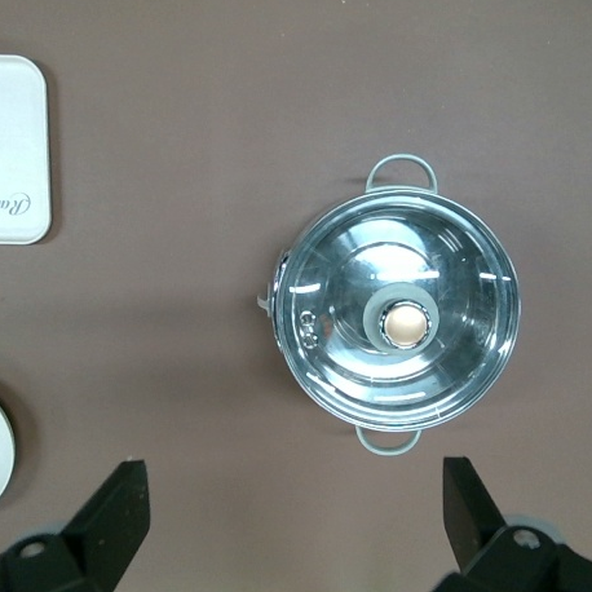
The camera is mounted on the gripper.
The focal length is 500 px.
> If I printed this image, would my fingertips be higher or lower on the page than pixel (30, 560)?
Higher
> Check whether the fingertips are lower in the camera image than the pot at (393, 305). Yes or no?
Yes
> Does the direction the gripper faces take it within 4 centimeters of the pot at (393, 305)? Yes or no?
No
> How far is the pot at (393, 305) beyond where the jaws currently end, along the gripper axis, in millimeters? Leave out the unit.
284
